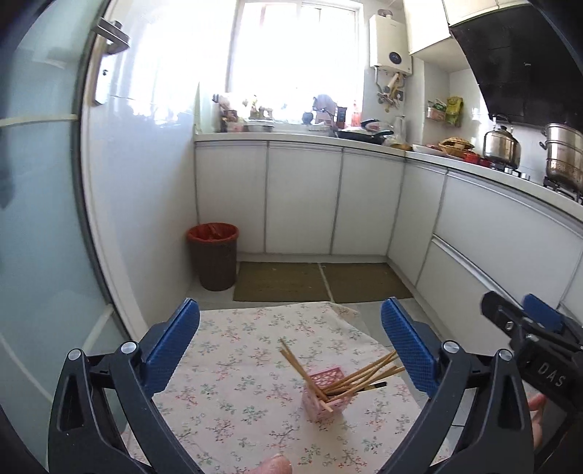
How far back from the lens is the floral tablecloth near x=233, y=350 (centimetres)? Roughly is fine. Answer: 50 centimeters
Of the pink holder near x=324, y=396 and point x=363, y=264, which is a longer way from the camera? Answer: point x=363, y=264
If I'm looking through this camera, how far away is point x=251, y=82 (centimetres)? Roughly is fine. Answer: 148 centimeters
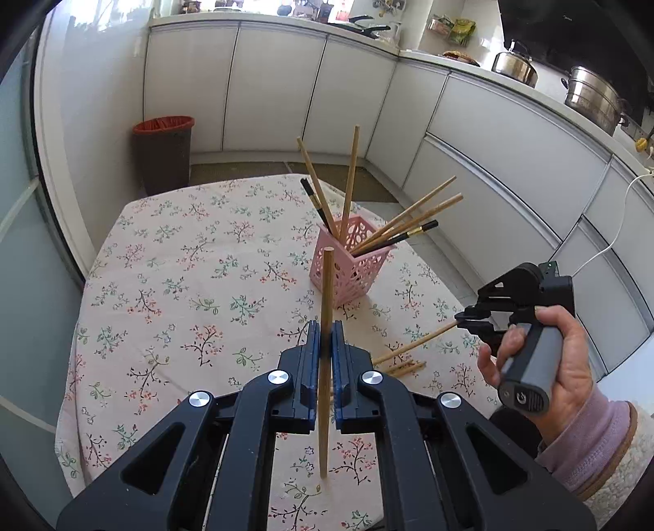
How far back from the lens is the table near x=184, y=286 (centimetres)? Roughly is fine. Answer: 32 centimeters
Of the basket near x=348, y=262 and point x=235, y=72, which is a longer way from the camera? Answer: point x=235, y=72
If I'm looking through this camera, how far away is point x=460, y=95 (centimetres)? Roughly is fine. Answer: 72 centimeters
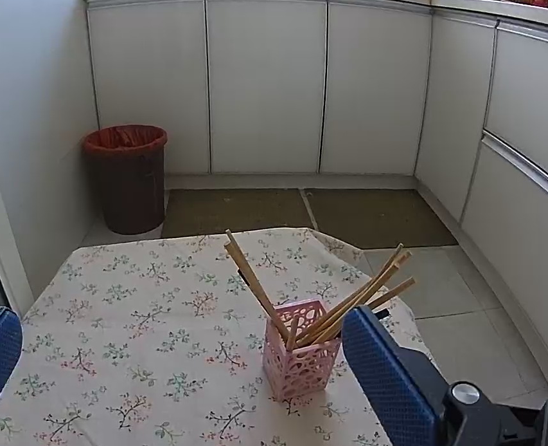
How far back from the lens is point x=142, y=14 (centimetres)? Roughly is fine. Answer: 111 centimeters
Of the red-lined bin near x=128, y=177 and the pink perforated holder near x=297, y=357, which is a longer way from the camera? Answer: the red-lined bin
If I'm looking through this camera, how far away is the floral tablecloth near x=159, y=431 (centimetres)? Roughly is fine. Answer: 41 centimeters
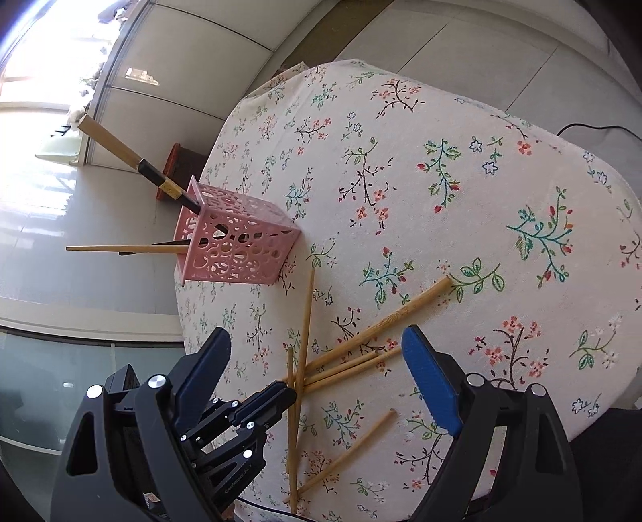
How far back from the lens is the pink perforated holder near x=237, y=245 (centimetres)? Roughly is fine. Answer: 21 centimeters
Of point x=435, y=213 and point x=294, y=383, which is a longer way from the camera? Answer: point x=294, y=383
If I'm looking through this camera, how far away is point x=216, y=444 (centimetres)? Roughly is fine. Answer: 35 centimeters
